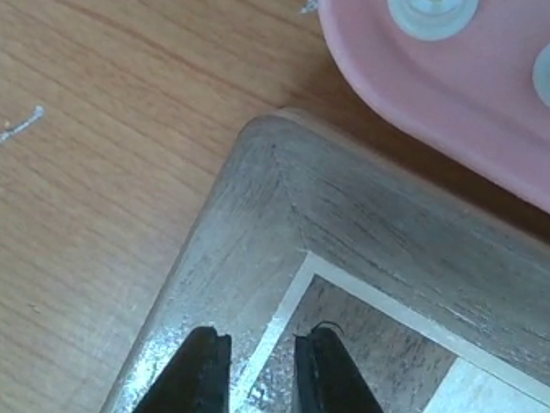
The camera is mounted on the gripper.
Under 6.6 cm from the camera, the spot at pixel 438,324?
no

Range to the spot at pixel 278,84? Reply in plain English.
Estimated at 14 cm.

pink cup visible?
no

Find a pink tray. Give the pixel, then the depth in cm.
521,173, 12 cm

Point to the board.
474,288

